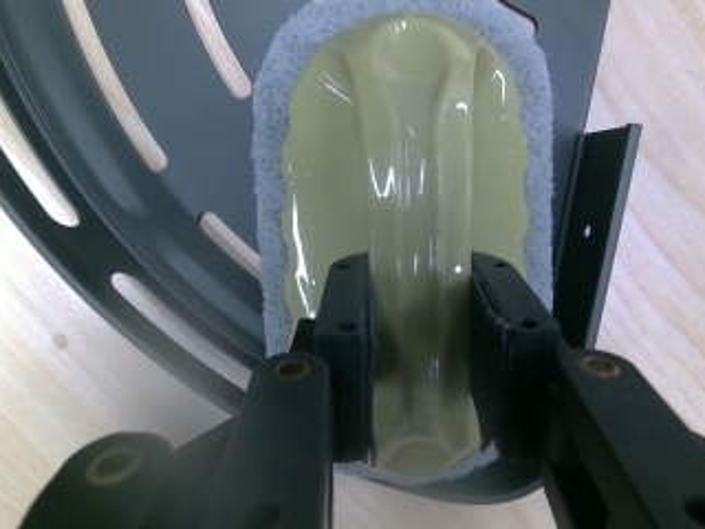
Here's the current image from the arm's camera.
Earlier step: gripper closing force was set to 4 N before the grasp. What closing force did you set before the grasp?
4 N
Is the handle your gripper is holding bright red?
No, it's olive green.
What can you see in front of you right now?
My black gripper is closed around the shiny green handle of a grey-blue scrubber, with a dark slotted object and a pale wood-grain surface beneath it.
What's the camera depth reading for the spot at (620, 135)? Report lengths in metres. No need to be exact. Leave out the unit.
0.13
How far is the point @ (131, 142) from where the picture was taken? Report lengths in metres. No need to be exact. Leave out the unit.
0.18
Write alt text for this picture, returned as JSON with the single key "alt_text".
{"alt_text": "Black robot gripper holding the glossy green handle of a grey-blue scrubbing pad above a dark slotted object on a light wooden surface"}
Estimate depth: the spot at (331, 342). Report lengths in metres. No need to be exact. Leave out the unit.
0.08
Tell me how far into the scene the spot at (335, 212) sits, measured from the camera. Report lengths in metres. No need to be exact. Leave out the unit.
0.10
